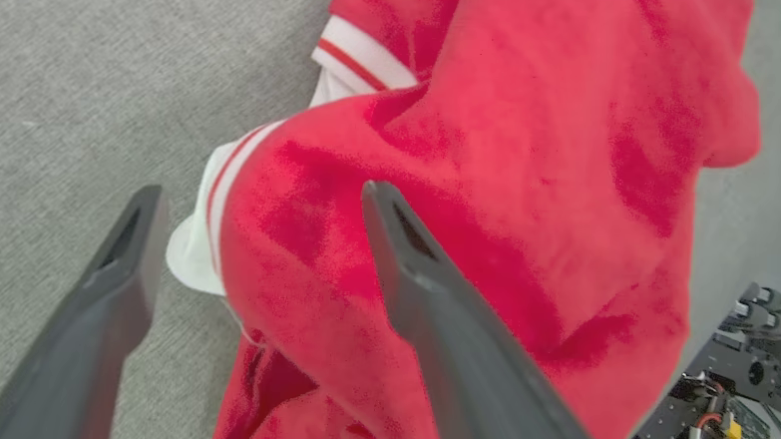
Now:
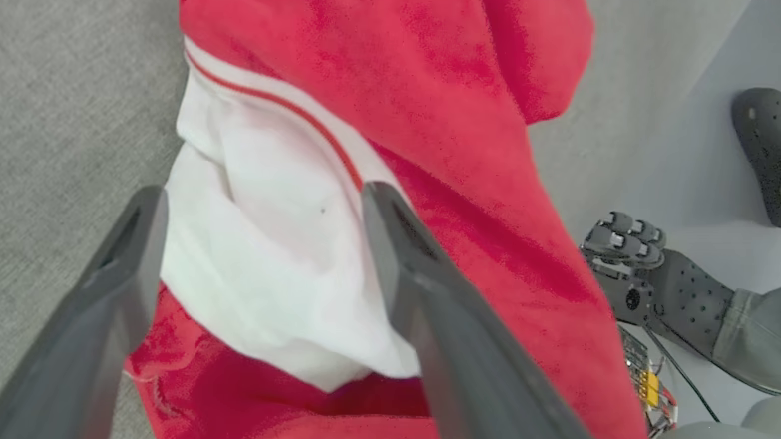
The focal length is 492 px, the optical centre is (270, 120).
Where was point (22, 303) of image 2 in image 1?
[189, 369]
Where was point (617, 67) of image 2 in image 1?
[769, 136]
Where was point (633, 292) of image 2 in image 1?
[756, 365]
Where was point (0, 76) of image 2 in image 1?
[180, 149]
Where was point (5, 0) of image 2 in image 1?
[186, 78]
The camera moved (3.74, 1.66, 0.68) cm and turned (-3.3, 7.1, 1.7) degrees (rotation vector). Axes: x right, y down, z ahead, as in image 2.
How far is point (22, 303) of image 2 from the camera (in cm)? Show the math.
Same point in image 1: (189, 369)
Lens distortion: small
Without the rotation = (189, 369) rotated by (3.3, -7.1, -1.7) degrees = (135, 344)
Shift in x = 135 − 22 = 113 px
Pixels from centre = 135 − 270 = -135 px
Depth = (focal length × move right − pixels from centre × move ahead) ÷ shift = (492 × 3.74 − (-135) × 0.68) ÷ 113 = (1840.08 − (-91.8)) ÷ 113 = 1931.88 ÷ 113 = 17.1 cm
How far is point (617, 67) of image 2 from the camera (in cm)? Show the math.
Same point in image 1: (769, 136)
Lens distortion: too large to triangulate
Depth by eye ≈ 28.0 cm
